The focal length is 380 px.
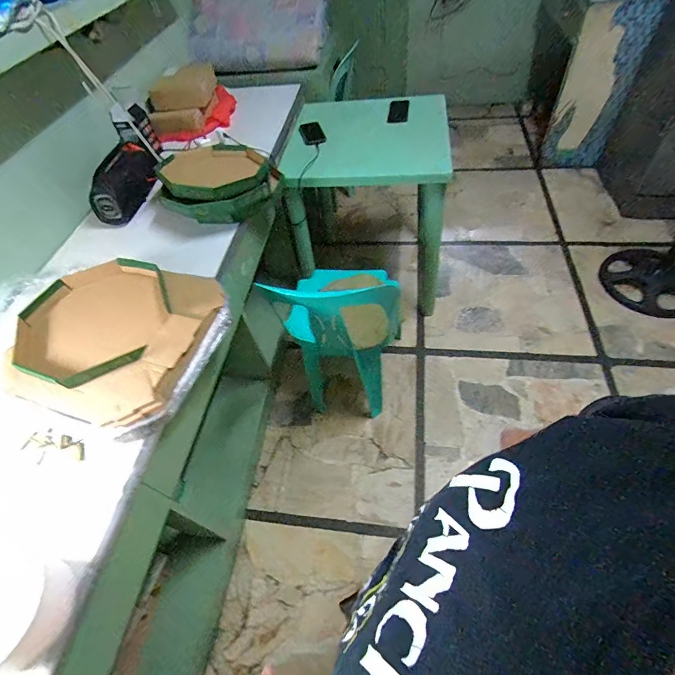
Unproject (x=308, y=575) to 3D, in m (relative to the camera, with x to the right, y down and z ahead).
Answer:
(-0.091, 0.752, 1.198)

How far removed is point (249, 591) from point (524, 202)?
2.14m

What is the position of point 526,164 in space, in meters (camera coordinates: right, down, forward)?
(1.080, -0.987, 2.168)

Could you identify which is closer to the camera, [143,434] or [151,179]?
[143,434]

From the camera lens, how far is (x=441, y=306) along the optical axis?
176.1cm

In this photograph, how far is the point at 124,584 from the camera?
1077mm

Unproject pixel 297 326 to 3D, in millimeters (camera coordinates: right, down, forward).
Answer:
(-129, -35, 1234)

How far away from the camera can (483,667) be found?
21.9 cm

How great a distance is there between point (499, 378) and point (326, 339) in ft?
2.53

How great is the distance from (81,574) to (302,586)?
75.4 centimetres

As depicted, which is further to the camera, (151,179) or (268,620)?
(151,179)

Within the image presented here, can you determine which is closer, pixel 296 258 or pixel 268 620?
pixel 268 620

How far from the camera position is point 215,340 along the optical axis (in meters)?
0.84

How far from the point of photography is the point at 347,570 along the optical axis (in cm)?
120.3

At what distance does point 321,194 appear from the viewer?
219.5 cm

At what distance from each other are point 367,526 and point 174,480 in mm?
657

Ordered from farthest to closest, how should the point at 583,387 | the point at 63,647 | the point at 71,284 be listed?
the point at 583,387
the point at 71,284
the point at 63,647

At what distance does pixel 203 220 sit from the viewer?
1141 mm

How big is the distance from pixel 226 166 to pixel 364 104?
736 millimetres

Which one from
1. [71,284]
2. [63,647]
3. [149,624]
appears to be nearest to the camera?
[63,647]

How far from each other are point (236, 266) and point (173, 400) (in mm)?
572

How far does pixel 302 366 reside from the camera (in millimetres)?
1561

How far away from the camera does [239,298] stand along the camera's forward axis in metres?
1.24
